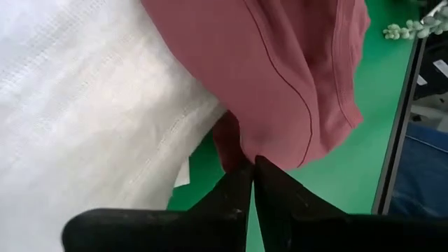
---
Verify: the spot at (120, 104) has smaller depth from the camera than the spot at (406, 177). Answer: Yes
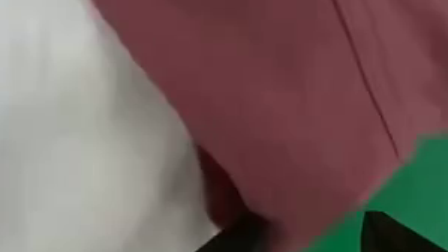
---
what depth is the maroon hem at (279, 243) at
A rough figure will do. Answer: Maybe 11 cm.
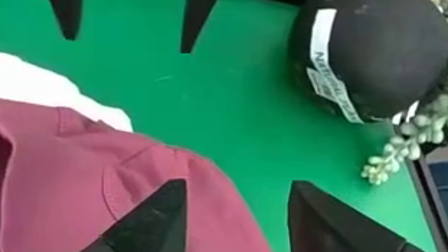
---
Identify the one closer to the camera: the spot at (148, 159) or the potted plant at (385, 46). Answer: Looks like the spot at (148, 159).
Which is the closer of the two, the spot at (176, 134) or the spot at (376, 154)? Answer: It looks like the spot at (176, 134) is nearer.
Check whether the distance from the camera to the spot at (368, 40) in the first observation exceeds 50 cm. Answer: No
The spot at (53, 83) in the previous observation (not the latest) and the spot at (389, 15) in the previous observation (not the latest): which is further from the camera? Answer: My answer is the spot at (389, 15) in the previous observation (not the latest).
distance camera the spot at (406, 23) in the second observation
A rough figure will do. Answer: The spot at (406, 23) in the second observation sits about 11 cm away.
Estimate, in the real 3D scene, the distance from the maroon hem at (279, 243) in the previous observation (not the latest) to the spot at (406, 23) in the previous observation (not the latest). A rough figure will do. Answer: Close to 6 cm.
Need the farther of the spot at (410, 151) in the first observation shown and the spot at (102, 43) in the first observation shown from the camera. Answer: the spot at (410, 151) in the first observation shown
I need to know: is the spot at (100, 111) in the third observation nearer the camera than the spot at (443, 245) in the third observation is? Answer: Yes
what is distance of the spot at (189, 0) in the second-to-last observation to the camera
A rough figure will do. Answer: 10 cm or so.
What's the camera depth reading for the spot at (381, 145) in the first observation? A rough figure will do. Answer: Roughly 21 cm from the viewpoint.
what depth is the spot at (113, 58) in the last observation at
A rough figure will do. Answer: Around 29 cm.
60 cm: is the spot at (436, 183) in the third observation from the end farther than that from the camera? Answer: No
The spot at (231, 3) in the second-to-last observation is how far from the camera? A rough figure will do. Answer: Maybe 10 cm.
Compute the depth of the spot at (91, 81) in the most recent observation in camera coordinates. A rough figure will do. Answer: It's about 27 cm away.
